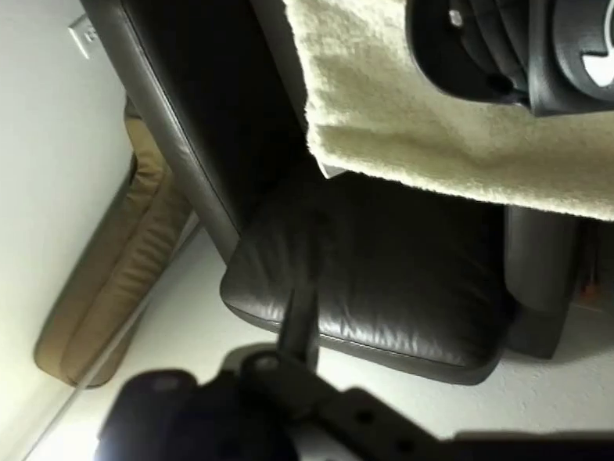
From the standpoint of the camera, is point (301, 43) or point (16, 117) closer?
point (301, 43)

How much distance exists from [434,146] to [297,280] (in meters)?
0.870

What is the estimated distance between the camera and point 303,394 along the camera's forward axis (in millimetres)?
105

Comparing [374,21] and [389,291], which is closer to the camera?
[374,21]

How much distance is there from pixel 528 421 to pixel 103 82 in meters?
1.184

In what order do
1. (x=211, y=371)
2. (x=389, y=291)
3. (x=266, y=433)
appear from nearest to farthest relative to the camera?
1. (x=266, y=433)
2. (x=389, y=291)
3. (x=211, y=371)

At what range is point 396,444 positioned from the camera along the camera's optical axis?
3.33 inches

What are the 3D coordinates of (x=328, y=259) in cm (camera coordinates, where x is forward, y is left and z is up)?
(120.4, -4.7, -6.1)

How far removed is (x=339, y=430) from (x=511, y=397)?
1.174 meters

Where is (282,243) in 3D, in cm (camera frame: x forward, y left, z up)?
(126.4, 5.1, -3.0)

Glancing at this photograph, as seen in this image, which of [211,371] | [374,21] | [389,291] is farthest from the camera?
[211,371]

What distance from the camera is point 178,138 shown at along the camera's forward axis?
1126 mm

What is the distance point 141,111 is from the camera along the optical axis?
1.131 meters

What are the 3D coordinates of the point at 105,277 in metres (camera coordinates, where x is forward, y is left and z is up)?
(1.342, 0.447, -0.107)

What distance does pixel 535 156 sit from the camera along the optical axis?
0.332 m

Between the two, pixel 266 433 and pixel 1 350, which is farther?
pixel 1 350

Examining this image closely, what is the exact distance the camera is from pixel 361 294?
3.742 feet

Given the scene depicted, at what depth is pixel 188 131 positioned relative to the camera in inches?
43.78

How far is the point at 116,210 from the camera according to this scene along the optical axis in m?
1.423

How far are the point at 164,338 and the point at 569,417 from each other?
94.6cm

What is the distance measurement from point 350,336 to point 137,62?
628mm

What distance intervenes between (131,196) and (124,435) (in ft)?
4.481

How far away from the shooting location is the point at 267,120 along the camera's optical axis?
1270 millimetres
